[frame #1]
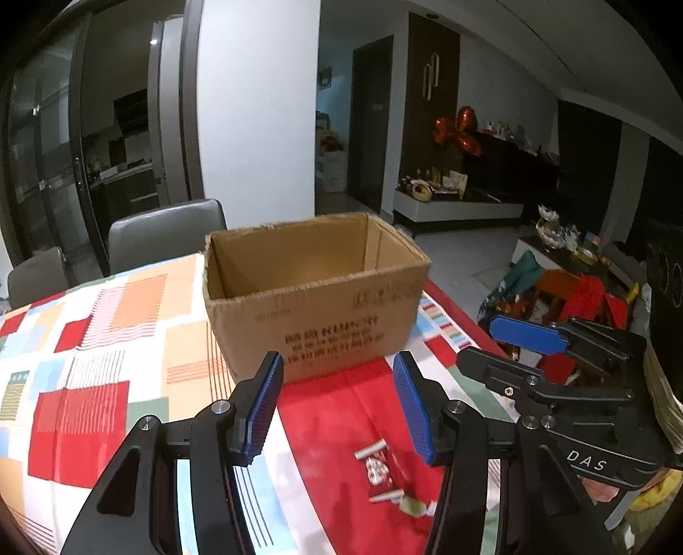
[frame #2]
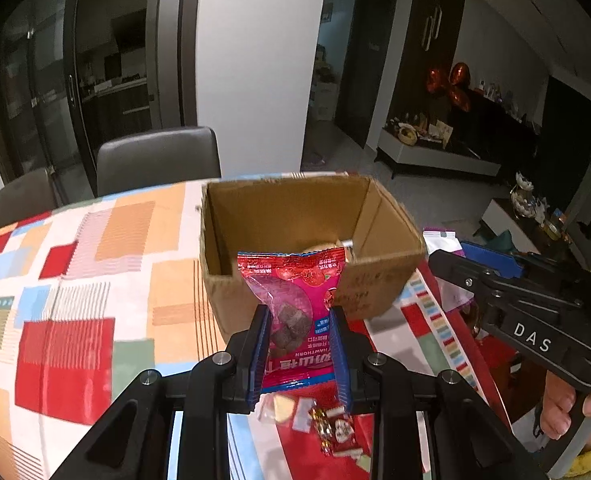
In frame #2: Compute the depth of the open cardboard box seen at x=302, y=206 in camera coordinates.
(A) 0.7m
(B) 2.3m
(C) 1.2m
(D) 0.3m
D

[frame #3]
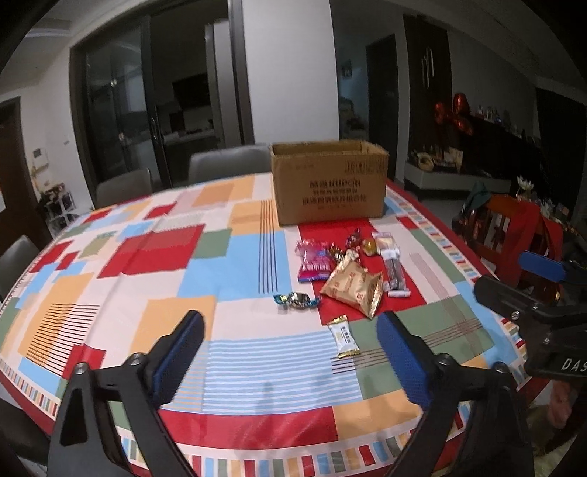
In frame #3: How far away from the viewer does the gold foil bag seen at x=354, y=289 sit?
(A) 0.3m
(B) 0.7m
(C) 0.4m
A

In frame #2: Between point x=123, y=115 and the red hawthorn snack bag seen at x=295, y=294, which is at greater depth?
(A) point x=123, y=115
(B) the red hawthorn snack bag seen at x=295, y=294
A

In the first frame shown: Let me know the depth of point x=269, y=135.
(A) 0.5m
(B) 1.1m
B

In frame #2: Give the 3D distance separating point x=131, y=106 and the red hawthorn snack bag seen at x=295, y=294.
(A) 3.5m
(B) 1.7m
A

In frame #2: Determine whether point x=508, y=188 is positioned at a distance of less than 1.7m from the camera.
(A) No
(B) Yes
A

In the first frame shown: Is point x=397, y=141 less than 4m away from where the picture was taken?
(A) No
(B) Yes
B

